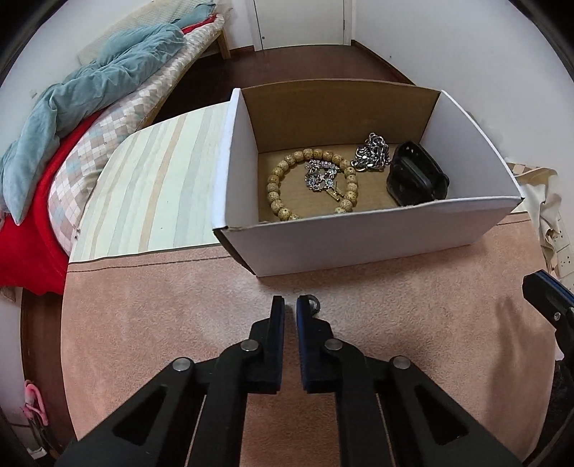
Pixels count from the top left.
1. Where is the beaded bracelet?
The beaded bracelet is in the open white box.
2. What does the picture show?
A black two-fingered gripper reaches toward a tiny shiny item on a tan mat, in front of an open white box holding jewelry and a black round object.
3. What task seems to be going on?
Picking up a small object
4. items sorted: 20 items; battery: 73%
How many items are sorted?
20 items have been sorted.
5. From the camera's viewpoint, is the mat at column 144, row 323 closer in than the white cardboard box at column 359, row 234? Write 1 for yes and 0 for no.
0
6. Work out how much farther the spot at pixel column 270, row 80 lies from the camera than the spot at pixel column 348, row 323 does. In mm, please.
985
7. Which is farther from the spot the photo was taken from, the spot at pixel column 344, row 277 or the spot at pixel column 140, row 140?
spot at pixel column 140, row 140
